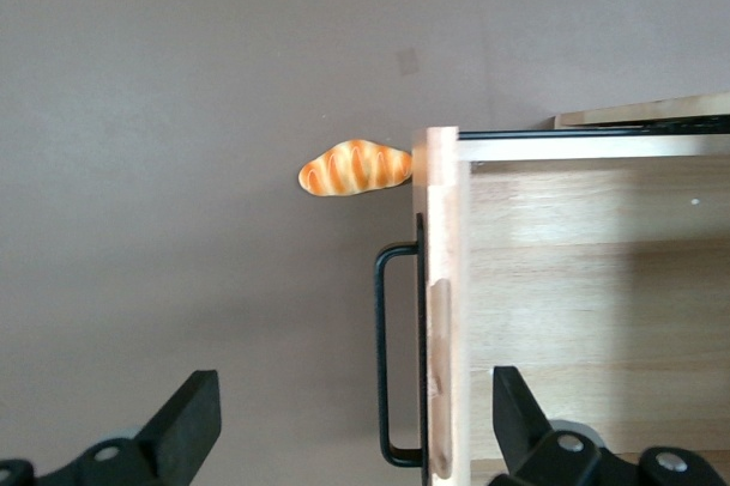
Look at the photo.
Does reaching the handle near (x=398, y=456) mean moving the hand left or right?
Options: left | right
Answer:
right
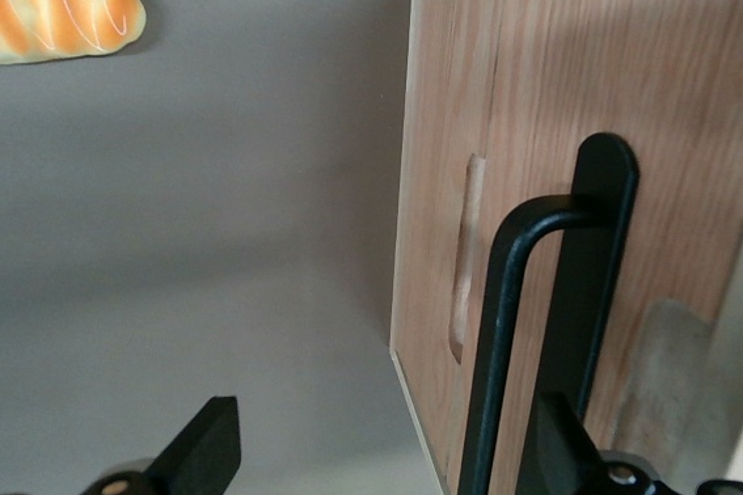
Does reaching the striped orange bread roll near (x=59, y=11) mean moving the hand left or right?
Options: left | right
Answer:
left
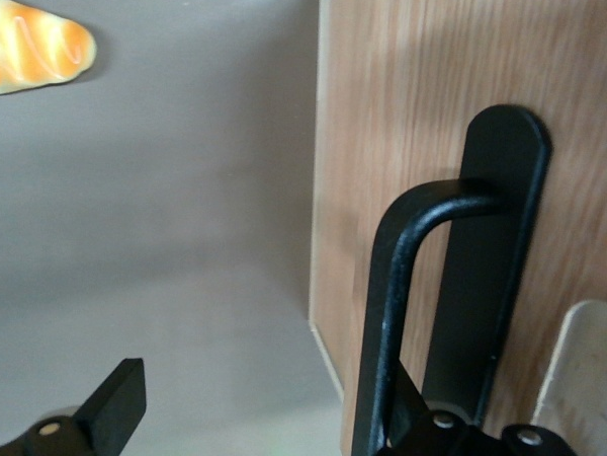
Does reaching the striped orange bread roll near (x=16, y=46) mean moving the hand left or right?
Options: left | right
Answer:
left
